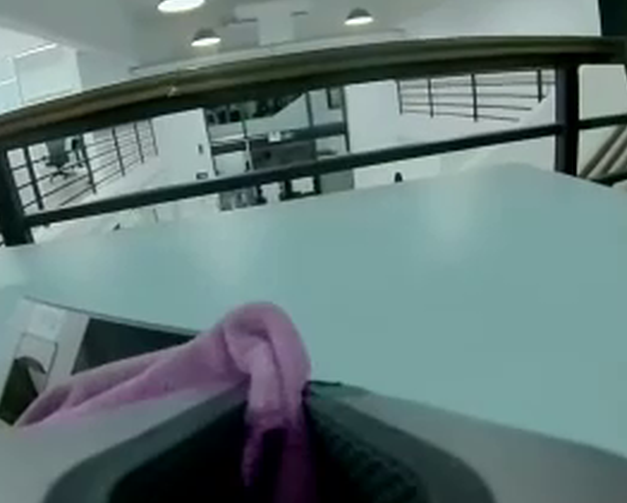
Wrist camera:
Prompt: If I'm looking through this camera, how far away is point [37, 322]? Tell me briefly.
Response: Measured from the camera, point [37, 322] is 155 millimetres away.

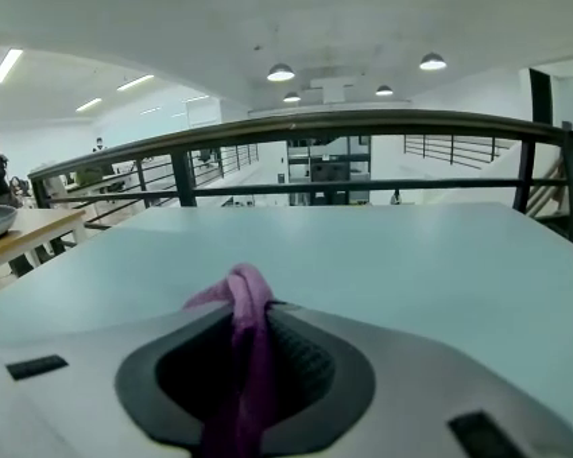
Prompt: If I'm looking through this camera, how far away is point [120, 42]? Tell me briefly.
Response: Measured from the camera, point [120, 42] is 1188 millimetres away.

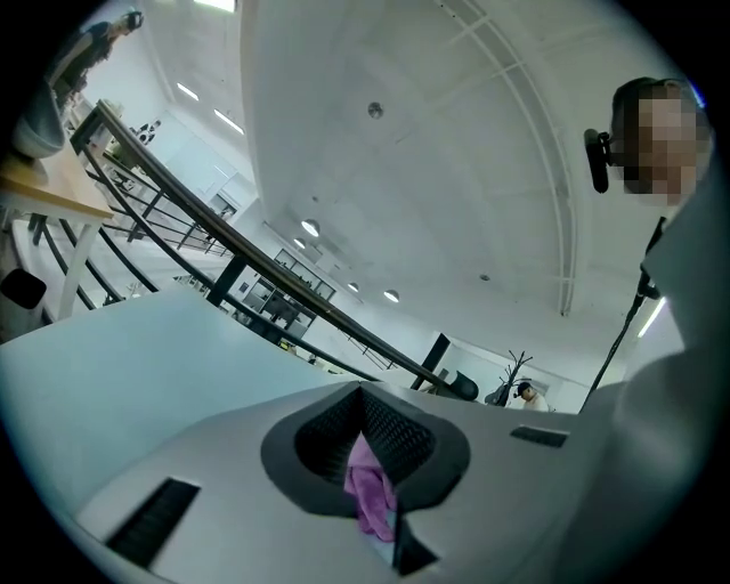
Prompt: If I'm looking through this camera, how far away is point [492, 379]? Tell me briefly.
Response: Measured from the camera, point [492, 379] is 3780 millimetres away.

